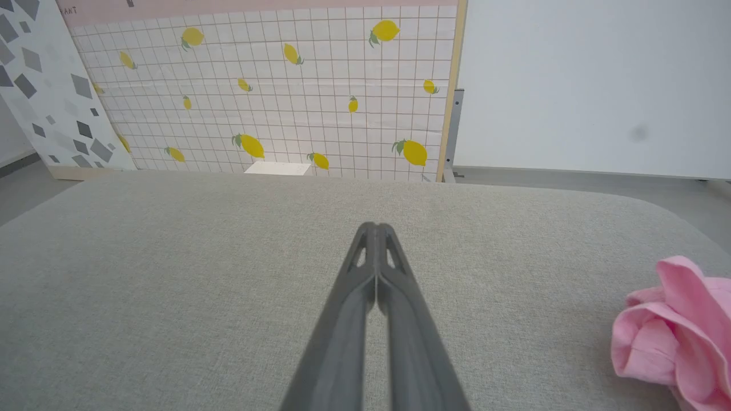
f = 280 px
From where the picture was taken, the surface at (317,17) is about 28 inches away.
The camera is separated from the surface at (315,244) by 12 inches.
The depth of the surface at (248,293) is 10 inches.
Relative to the camera, the surface at (292,64) sits at a depth of 31 inches.
For the surface at (224,16) versus the surface at (494,138), closer to the camera is the surface at (224,16).
Relative to the camera, the surface at (374,15) sits at a depth of 27 inches.
